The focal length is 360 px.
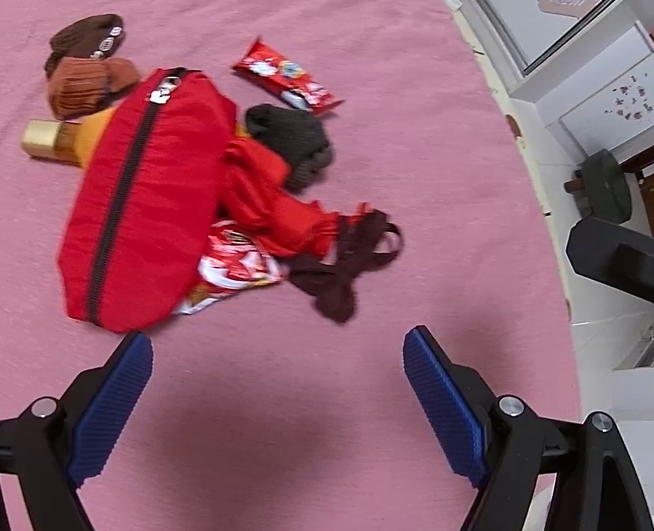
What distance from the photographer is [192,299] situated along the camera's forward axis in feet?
0.805

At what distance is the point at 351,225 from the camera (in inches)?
11.76

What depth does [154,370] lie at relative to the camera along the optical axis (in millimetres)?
238

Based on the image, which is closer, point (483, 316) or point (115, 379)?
point (115, 379)

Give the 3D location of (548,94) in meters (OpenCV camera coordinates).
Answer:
(1.074, -0.758, 1.323)

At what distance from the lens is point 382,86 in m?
0.369

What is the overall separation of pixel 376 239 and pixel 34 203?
28.7 centimetres

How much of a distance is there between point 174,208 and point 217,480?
0.208m

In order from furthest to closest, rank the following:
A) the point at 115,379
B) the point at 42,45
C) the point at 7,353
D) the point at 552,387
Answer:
the point at 552,387 → the point at 42,45 → the point at 7,353 → the point at 115,379

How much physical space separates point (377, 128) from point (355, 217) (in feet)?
0.381

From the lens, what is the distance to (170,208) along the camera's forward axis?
0.719 ft

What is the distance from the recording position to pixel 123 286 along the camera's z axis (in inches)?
7.94

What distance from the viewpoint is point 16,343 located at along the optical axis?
0.653 ft

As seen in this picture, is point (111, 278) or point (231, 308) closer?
point (111, 278)

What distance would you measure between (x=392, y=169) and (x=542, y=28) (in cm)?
143.7

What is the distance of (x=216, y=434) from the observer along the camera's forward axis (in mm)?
244

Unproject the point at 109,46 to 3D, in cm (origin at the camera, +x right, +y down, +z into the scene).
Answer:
(-20.7, -21.4, 25.7)

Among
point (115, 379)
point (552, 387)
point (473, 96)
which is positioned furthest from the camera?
point (473, 96)

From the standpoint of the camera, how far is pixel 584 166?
1273 millimetres

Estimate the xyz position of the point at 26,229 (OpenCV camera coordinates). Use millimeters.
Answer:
(-241, -24, 217)

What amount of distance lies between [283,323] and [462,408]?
21.1 cm

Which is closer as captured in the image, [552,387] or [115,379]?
[115,379]

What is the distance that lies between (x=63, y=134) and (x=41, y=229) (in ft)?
0.264
